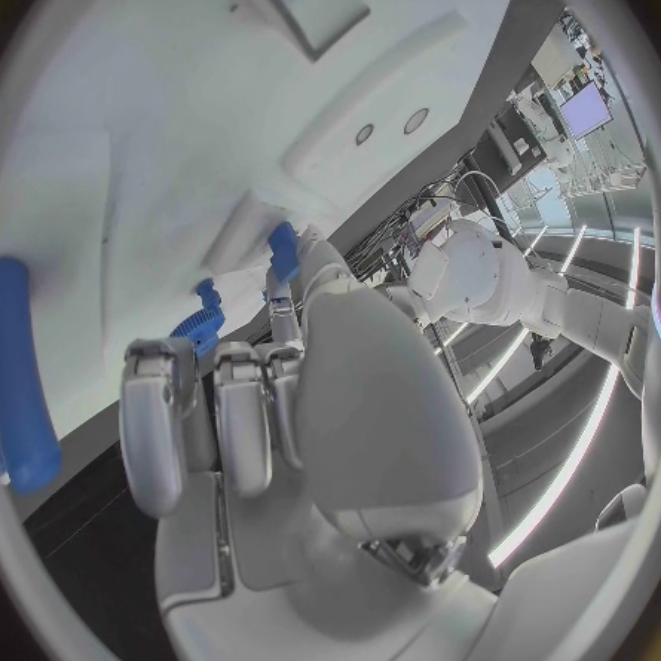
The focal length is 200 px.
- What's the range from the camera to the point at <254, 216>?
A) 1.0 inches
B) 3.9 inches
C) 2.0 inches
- B)
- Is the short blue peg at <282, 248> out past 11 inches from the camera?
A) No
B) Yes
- A)
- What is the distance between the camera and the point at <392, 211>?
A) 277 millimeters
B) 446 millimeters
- B)
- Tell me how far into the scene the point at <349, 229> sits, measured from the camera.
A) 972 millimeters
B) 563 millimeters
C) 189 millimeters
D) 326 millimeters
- D)
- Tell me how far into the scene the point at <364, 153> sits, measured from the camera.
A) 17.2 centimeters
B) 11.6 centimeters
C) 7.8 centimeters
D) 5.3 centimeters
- B)
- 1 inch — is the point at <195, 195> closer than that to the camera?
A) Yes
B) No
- B)
